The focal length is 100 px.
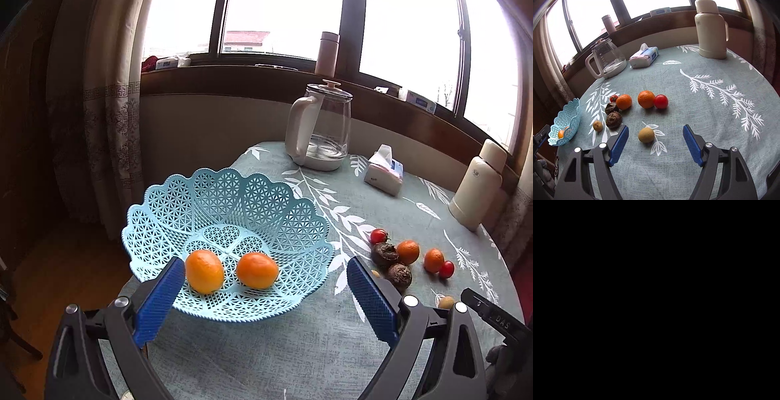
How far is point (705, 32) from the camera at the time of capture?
0.238 m

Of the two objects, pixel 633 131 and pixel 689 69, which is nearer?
pixel 633 131

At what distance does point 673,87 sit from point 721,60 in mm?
228

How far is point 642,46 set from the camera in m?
0.405

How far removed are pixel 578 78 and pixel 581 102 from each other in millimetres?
577

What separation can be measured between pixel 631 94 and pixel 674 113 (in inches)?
5.57

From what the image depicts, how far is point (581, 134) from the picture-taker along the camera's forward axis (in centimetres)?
21.1

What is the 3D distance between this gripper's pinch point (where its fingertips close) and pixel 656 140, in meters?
0.037

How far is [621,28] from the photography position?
1.449 feet

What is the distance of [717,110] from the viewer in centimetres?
15.0

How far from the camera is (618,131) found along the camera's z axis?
0.617ft

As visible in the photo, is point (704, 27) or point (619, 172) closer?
point (619, 172)

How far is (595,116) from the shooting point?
248 millimetres

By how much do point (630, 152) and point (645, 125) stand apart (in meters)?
0.062

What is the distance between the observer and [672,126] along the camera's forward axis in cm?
16.1

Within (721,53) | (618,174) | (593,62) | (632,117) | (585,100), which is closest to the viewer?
(618,174)

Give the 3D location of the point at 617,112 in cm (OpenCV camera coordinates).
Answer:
(-8.9, 2.6, 20.9)

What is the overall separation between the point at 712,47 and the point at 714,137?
314 mm

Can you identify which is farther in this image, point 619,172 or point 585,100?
point 585,100

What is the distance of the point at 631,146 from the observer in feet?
0.509

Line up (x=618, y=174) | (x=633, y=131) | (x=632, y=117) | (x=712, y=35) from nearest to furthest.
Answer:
(x=618, y=174), (x=633, y=131), (x=632, y=117), (x=712, y=35)

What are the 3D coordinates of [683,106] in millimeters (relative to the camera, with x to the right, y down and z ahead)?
(55, 10, 182)

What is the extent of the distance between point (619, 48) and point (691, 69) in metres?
0.526

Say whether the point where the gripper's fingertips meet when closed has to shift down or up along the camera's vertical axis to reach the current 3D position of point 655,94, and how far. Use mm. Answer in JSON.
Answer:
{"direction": "up", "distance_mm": 53}

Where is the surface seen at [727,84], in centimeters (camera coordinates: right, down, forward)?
(17.6, -4.2, 18.3)

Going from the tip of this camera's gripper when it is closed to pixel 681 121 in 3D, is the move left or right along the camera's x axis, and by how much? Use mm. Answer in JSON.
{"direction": "right", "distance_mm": 44}

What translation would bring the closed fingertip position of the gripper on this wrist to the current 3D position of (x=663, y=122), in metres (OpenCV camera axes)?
(0.013, 0.003, 0.043)
